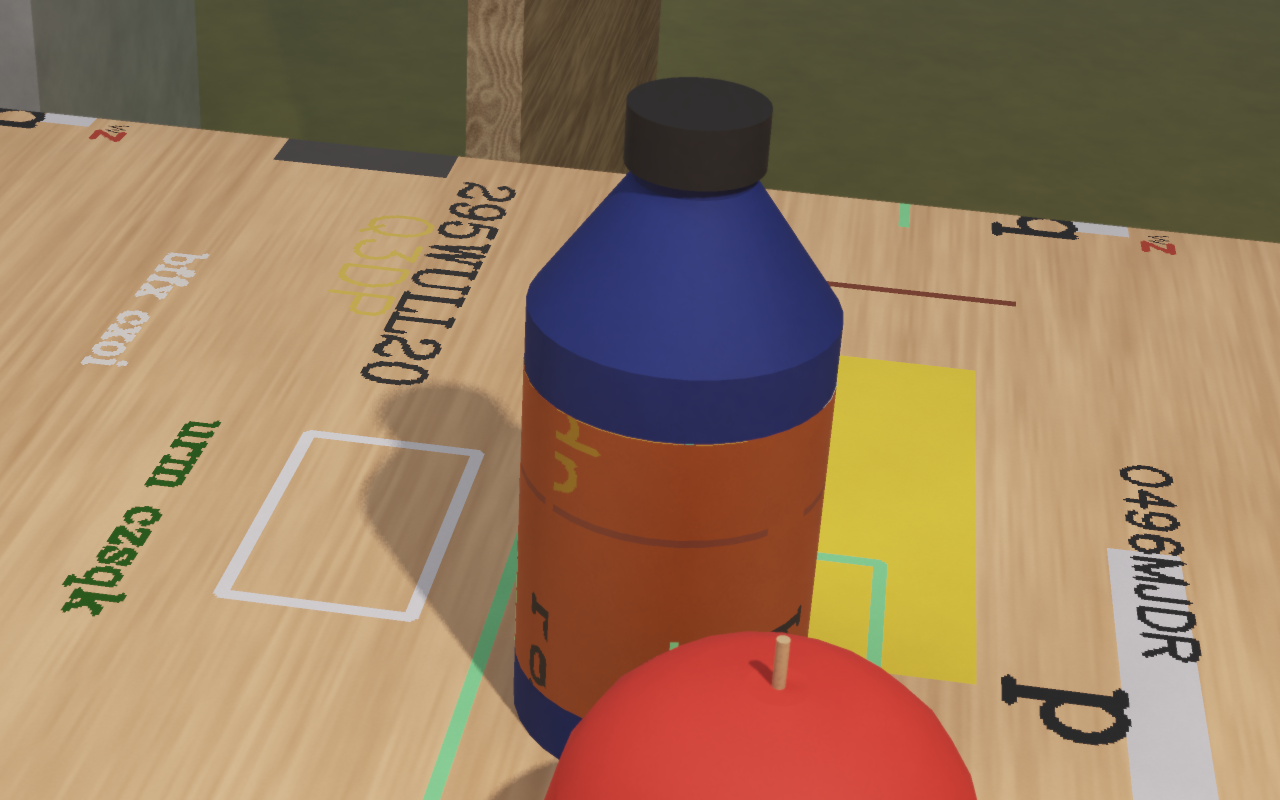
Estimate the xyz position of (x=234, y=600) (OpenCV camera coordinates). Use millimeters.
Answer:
(-101, 50, 526)

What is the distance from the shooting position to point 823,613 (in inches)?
21.10

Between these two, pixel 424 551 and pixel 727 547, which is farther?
pixel 424 551

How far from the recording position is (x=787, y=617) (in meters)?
0.47

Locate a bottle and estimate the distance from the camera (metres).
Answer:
[670,411], 0.425 metres

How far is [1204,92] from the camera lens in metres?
2.66

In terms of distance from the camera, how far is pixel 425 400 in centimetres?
62.0

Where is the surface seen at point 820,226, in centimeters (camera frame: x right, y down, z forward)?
(6.4, -6.1, 74.5)

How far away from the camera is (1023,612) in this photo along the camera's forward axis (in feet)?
1.78

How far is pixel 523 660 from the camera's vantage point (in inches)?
18.94

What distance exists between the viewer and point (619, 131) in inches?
74.76

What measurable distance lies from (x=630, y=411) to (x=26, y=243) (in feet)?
1.12

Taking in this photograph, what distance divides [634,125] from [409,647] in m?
0.16

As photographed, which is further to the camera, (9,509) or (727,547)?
(9,509)

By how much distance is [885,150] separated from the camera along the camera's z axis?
242.7 centimetres

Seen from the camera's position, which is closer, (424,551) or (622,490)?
(622,490)

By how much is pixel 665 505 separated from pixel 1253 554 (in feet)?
0.69

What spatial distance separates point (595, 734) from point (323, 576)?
17.0cm
